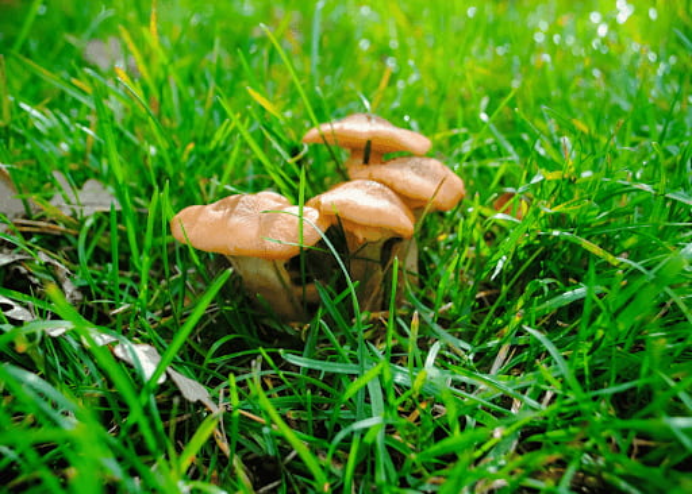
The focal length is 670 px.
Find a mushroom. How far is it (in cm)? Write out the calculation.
Location: (257, 243)
Endpoints: (192, 205), (315, 292)
Size in the image = √((315 - 192)² + (292 - 205)²) = 151 px
True size ≈ 6.1 cm
Distance from the camera = focal length · true size / size in the image = 670 · 6.1 / 151 = 27.1 cm
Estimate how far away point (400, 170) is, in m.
0.302
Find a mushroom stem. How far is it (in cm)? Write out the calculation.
Location: (273, 285)
Endpoints: (227, 255), (306, 315)
Size in the image = √((306 - 227)² + (315 - 255)²) = 99 px
True size ≈ 4.4 cm
Distance from the camera = focal length · true size / size in the image = 670 · 4.4 / 99 = 29.8 cm
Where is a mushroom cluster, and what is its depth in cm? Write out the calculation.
Location: (338, 208)
Endpoints: (192, 246), (454, 173)
Size in the image = √((454 - 192)² + (246 - 173)²) = 272 px
True size ≈ 11.9 cm
Distance from the camera = focal length · true size / size in the image = 670 · 11.9 / 272 = 29.3 cm
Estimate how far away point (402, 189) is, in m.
0.295
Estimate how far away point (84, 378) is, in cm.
25.4
